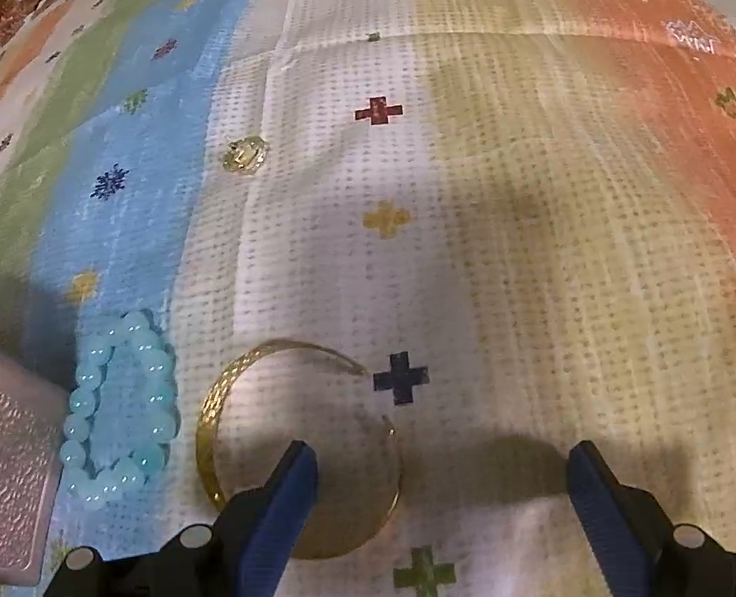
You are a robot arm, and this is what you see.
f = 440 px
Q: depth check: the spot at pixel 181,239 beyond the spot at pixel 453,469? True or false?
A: true
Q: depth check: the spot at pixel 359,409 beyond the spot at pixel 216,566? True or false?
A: true
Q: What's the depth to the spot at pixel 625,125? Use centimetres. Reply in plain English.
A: The depth of the spot at pixel 625,125 is 15.4 cm.
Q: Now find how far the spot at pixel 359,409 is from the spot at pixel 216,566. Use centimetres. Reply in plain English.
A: The spot at pixel 216,566 and the spot at pixel 359,409 sit about 6.7 cm from each other.
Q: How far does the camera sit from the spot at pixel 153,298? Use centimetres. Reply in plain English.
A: The scene depth at the spot at pixel 153,298 is 16.1 cm.
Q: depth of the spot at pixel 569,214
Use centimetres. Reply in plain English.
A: The distance between the lens and the spot at pixel 569,214 is 14.0 cm.
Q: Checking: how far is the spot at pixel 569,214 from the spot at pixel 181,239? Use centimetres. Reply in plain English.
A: The 3D distance between the spot at pixel 569,214 and the spot at pixel 181,239 comes to 15.0 cm.
